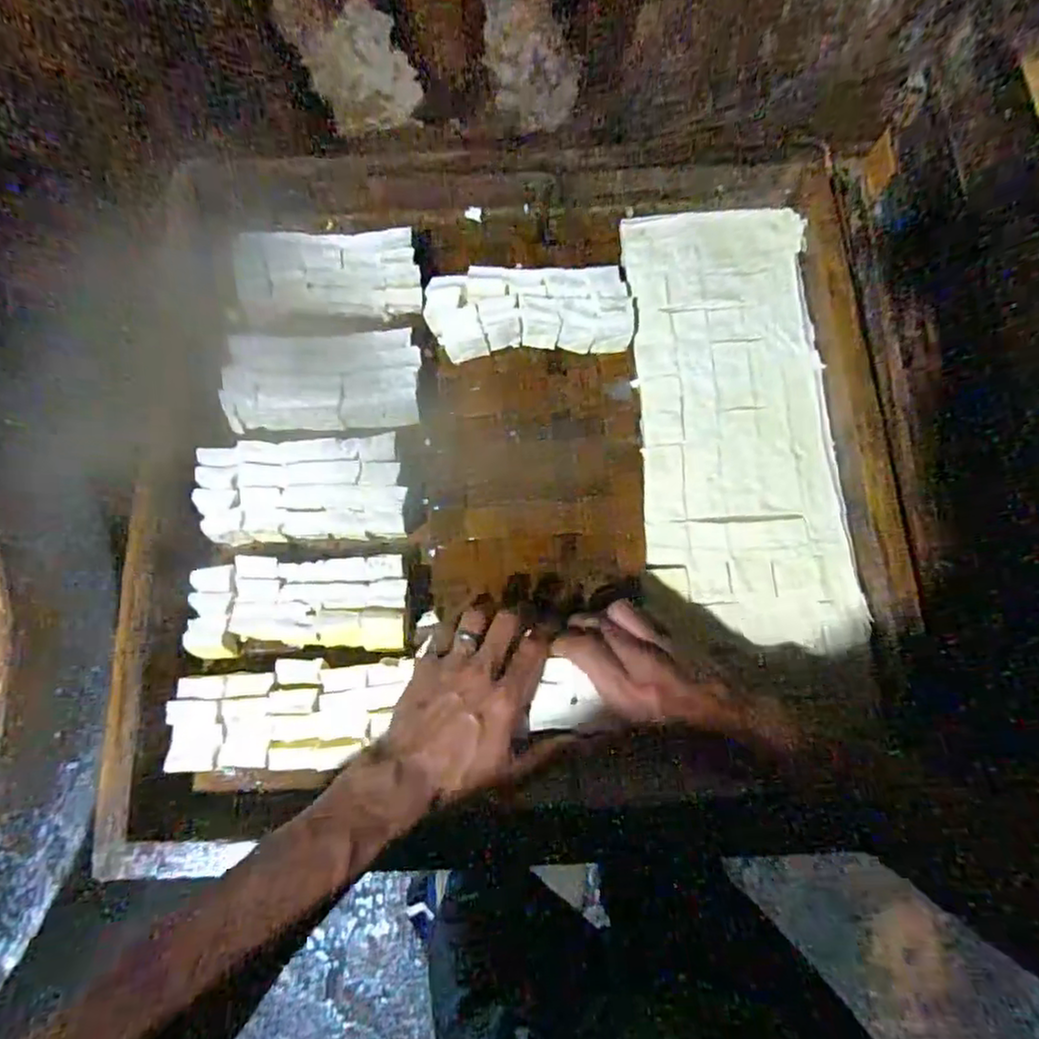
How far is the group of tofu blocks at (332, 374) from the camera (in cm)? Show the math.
Edges: (219, 388), (418, 379)
Actual size: about 17.7 cm
Size in pixels = sqrt((418 - 219)^2 + (388 - 379)^2) = 199 px
Focal length: about 630 px
Depth = focal length * actual size / size in pixels = 630 * 17.7 / 199 = 56.0 cm
